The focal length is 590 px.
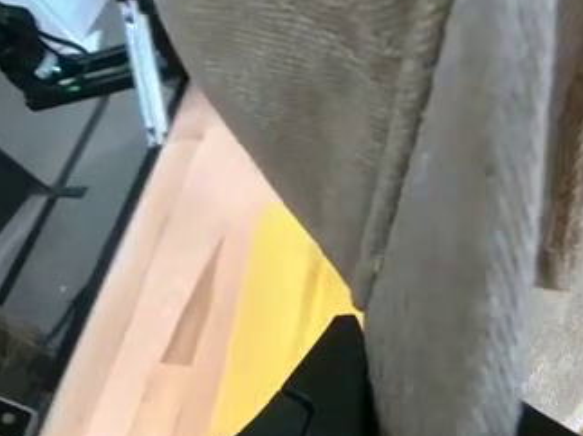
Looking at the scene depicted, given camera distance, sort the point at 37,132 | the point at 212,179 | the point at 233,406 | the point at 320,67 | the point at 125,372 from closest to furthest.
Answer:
the point at 320,67, the point at 233,406, the point at 125,372, the point at 212,179, the point at 37,132

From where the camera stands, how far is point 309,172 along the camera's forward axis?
0.105 meters

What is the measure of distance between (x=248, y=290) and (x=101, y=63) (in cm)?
51.8

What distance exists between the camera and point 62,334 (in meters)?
0.556

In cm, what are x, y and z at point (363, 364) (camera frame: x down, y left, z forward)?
(2.1, -1.0, 8.2)

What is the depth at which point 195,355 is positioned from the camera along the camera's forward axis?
0.460 meters

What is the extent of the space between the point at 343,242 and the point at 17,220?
2976 millimetres

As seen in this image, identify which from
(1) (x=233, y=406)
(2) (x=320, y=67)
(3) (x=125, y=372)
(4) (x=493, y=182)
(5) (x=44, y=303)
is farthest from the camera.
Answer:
(5) (x=44, y=303)

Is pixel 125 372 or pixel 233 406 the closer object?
pixel 233 406

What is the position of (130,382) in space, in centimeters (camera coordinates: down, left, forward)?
(13.5, 13.1, 47.6)

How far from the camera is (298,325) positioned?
42.9cm

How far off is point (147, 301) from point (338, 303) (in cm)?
19.4

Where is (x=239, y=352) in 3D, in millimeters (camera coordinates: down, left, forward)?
(102, 39, 441)

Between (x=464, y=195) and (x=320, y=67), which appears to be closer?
(x=464, y=195)

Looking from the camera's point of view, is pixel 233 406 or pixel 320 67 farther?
pixel 233 406

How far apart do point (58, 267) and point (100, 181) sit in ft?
1.513

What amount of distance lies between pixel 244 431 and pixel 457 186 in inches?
1.50

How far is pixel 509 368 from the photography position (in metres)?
0.067

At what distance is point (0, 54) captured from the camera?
0.800 m

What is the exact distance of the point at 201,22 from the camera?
0.110m

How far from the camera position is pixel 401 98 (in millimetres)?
82

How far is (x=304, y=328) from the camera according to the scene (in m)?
0.425

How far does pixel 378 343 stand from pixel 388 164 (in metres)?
0.026
